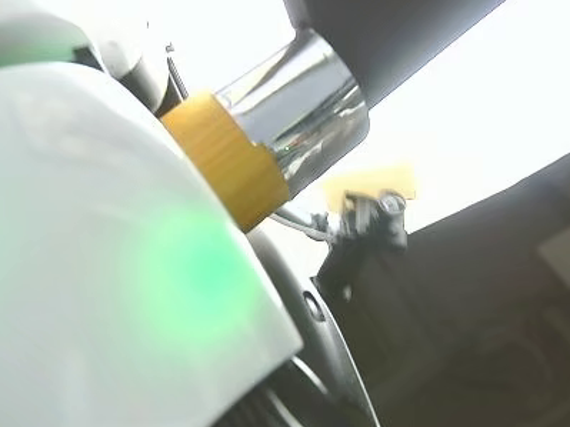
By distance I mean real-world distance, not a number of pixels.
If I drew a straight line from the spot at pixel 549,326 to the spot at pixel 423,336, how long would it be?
roughly 48.9 cm
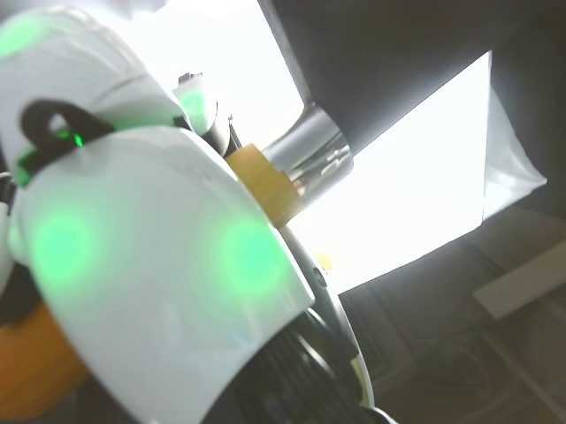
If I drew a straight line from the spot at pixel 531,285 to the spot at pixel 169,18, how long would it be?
roughly 203.3 cm
